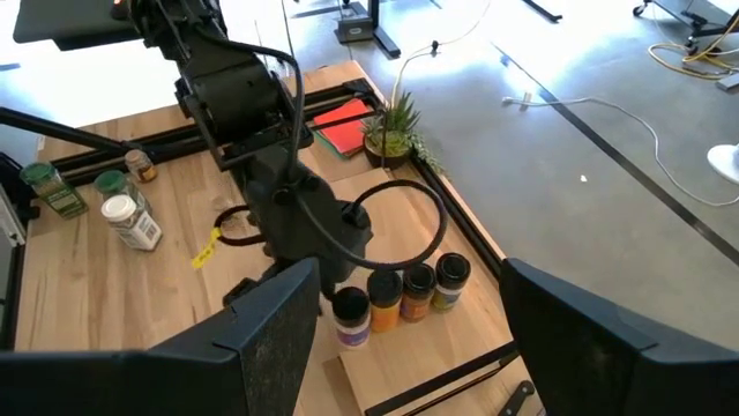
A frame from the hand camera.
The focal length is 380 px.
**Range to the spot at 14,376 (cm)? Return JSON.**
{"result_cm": 3.4}

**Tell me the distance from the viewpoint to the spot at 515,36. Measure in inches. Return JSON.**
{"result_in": 107.4}

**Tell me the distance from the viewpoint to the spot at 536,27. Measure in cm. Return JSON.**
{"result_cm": 281.3}

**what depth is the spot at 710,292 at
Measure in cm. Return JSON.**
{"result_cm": 149.4}

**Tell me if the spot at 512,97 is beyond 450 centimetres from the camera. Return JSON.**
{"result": false}

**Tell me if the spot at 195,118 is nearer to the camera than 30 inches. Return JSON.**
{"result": true}

